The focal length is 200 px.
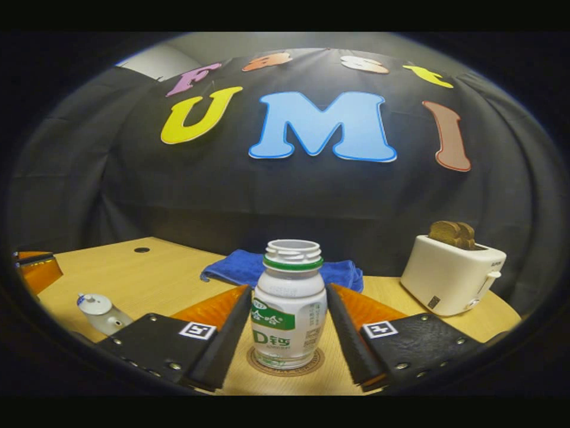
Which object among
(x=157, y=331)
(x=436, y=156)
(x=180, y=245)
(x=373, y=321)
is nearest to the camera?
(x=157, y=331)

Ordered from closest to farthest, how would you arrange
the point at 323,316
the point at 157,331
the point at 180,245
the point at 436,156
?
1. the point at 157,331
2. the point at 323,316
3. the point at 436,156
4. the point at 180,245

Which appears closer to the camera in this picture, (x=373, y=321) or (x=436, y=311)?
(x=373, y=321)

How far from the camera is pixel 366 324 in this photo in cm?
7.3

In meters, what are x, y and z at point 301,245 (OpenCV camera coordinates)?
(0.013, 0.026, 0.143)

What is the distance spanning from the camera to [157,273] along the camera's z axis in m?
0.363

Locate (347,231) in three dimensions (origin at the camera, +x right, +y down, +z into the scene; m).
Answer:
(0.144, 0.043, 0.435)

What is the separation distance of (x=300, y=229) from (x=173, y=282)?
1.061 ft

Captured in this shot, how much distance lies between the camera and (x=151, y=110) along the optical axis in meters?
0.605

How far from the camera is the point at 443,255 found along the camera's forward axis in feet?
0.771

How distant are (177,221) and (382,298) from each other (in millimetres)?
648

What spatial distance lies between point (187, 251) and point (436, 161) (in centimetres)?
75.0

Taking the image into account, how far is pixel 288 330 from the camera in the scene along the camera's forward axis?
111 millimetres

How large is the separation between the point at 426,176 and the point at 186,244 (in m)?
0.740

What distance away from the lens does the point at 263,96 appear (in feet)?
1.574

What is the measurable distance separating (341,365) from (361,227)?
1.099ft

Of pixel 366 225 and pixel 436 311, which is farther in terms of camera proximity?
pixel 366 225

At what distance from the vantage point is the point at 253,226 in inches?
19.95

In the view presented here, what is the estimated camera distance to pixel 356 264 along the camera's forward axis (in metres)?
0.439

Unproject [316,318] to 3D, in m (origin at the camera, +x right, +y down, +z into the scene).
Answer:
(0.022, 0.082, 0.117)

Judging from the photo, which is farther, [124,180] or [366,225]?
[124,180]

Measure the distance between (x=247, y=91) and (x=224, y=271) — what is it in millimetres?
596

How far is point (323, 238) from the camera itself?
17.82 inches
